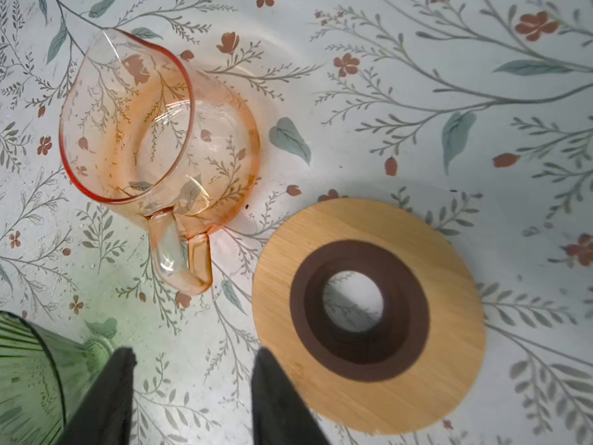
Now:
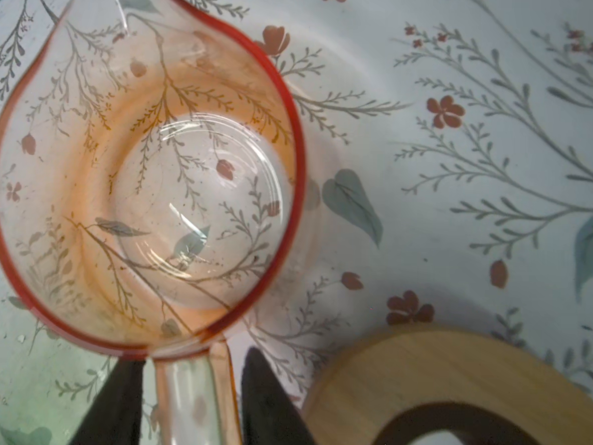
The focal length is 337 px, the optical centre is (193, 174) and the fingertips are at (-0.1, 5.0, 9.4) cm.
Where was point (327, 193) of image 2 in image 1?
[272, 136]
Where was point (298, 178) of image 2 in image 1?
[255, 130]
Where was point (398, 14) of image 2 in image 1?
[309, 5]
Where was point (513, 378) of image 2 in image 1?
[379, 220]
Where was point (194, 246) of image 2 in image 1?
[193, 190]
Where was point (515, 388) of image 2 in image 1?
[380, 226]
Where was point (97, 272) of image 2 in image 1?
[135, 215]
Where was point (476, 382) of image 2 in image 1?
[354, 225]
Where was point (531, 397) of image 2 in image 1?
[390, 229]
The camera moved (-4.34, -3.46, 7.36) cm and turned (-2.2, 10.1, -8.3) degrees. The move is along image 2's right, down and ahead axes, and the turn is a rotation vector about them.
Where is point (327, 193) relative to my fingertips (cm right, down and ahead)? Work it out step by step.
Match in image 1: (272, 136)
Lens distortion: small
Without the rotation = (272, 136) rotated by (2.2, -10.1, 8.3) degrees = (217, 131)
Disparity in x = 217 − 327 = -110 px
Pixels from centre = 217 − 193 = 24 px
Depth = (focal length × move right − pixels from centre × move ahead) ÷ disparity = (337 × (-4.34) − 24 × 7.36) ÷ (-110) = (-1462.58 − 176.64) ÷ (-110) = -1639.22 ÷ (-110) = 14.9 cm
Right of the camera = (x − centre x) × depth ÷ focal length = (327 − 193) × 14.9 ÷ 337 = 5.9 cm
Down from the camera = (y − centre y) × depth ÷ focal length = (193 − 174) × 14.9 ÷ 337 = 0.8 cm
From the fingertips = (right, down, depth) − fingertips = (5.9, 0.8, 14.9) − (-0.1, 5.0, 9.4) = (6.0, -4.2, 5.5) cm
Between the fingers? no
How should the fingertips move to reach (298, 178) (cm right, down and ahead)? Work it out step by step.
Match in image 1: (255, 130)
Lens distortion: small
Without the rotation = (255, 130) rotated by (2.2, -10.1, 8.3) degrees = (202, 123)
Disparity in x = 202 − 298 = -96 px
Pixels from centre = 202 − 193 = 9 px
Depth = (focal length × move right − pixels from centre × move ahead) ÷ disparity = (337 × (-4.34) − 9 × 7.36) ÷ (-96) = (-1462.58 − 66.24) ÷ (-96) = -1528.82 ÷ (-96) = 15.9 cm
Right of the camera = (x − centre x) × depth ÷ focal length = (298 − 193) × 15.9 ÷ 337 = 5.0 cm
Down from the camera = (y − centre y) × depth ÷ focal length = (178 − 174) × 15.9 ÷ 337 = 0.2 cm
From the fingertips = (right, down, depth) − fingertips = (5.0, 0.2, 15.9) − (-0.1, 5.0, 9.4) = (5.1, -4.8, 6.5) cm
Between the fingers? no
